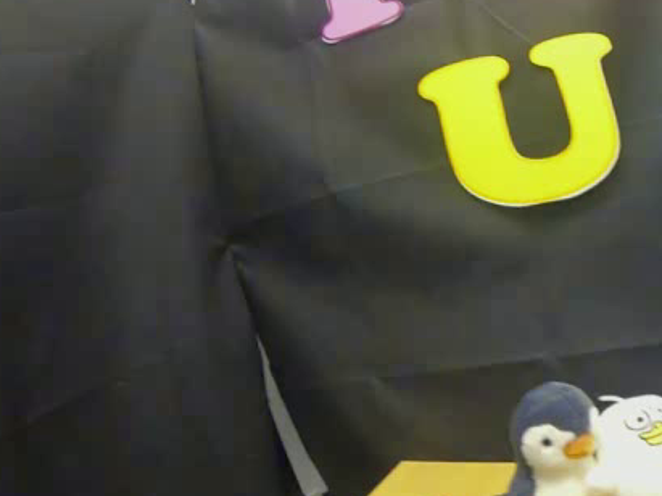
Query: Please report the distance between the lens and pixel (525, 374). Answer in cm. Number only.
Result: 82.2
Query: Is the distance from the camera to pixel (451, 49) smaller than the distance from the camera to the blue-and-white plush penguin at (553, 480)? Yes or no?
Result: No.
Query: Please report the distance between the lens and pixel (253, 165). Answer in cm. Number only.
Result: 115.2
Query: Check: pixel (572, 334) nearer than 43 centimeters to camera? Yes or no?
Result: No.
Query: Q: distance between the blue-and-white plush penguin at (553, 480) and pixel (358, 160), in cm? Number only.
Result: 74.0
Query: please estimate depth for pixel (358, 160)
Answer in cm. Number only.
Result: 100.4
